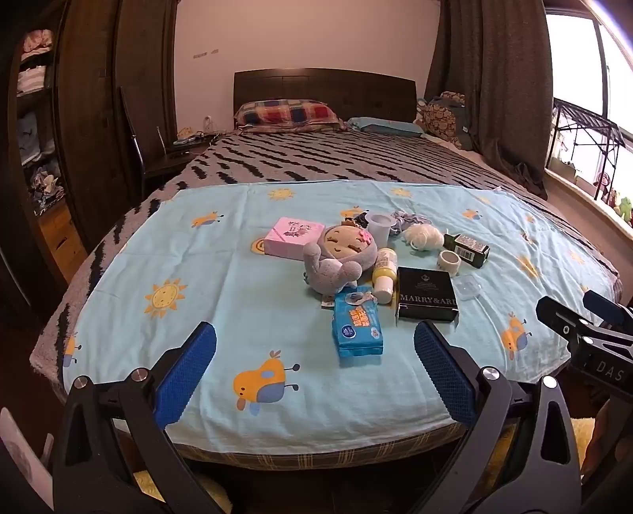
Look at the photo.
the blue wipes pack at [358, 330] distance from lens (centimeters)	20.9
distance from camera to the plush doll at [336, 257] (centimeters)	28.9
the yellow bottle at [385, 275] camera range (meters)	0.280
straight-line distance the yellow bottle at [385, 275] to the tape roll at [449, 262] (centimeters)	11.6
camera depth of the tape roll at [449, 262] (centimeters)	31.3
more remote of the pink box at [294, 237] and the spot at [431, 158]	spot at [431, 158]
